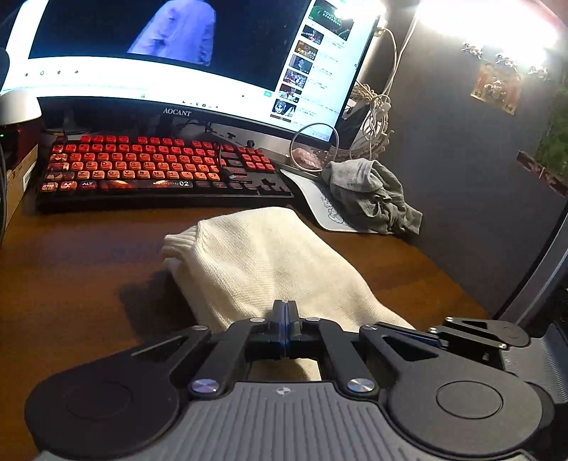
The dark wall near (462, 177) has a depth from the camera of 41 cm.
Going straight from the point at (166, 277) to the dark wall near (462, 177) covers 51 cm.
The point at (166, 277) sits 21 cm from the camera.
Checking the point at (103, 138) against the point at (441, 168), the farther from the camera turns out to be the point at (441, 168).
